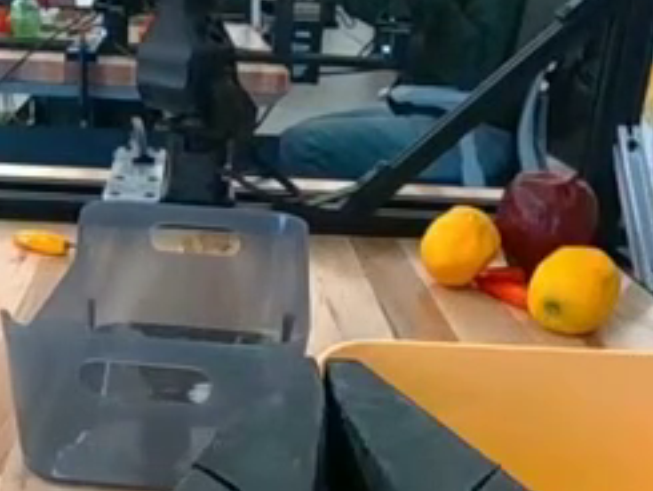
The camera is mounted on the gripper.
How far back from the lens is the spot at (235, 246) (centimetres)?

48.8 centimetres

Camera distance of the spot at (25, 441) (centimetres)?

38.5 centimetres

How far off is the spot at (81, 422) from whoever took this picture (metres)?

0.380 metres

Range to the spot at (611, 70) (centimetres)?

77.3 centimetres

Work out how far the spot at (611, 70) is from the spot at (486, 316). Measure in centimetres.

27.9 centimetres

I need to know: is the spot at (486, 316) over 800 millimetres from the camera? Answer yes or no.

No

